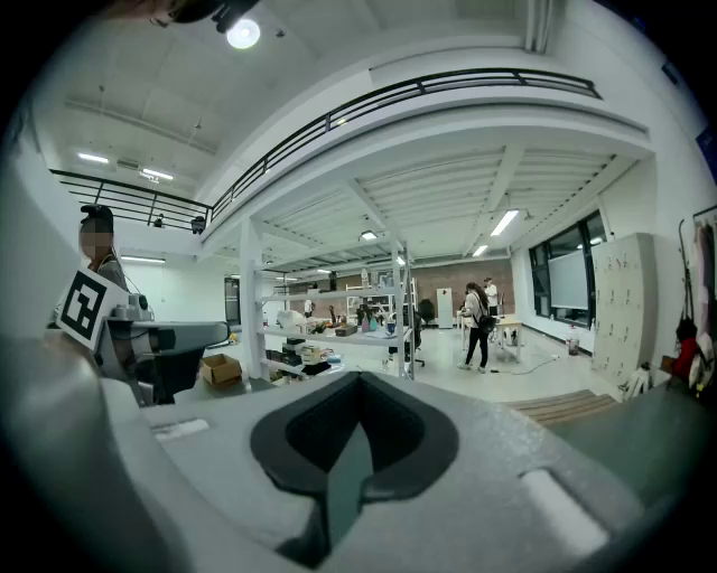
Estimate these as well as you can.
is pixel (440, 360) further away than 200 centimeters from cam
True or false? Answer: True.
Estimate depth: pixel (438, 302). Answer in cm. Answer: Approximately 572.9 centimeters.
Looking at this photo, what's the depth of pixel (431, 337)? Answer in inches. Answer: Approximately 190.1 inches.
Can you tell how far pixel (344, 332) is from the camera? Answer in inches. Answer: Approximately 58.9 inches.
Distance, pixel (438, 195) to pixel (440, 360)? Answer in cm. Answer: Approximately 303.7 centimeters.
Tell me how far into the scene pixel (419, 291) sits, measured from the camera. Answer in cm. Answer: Approximately 596.0 centimeters.
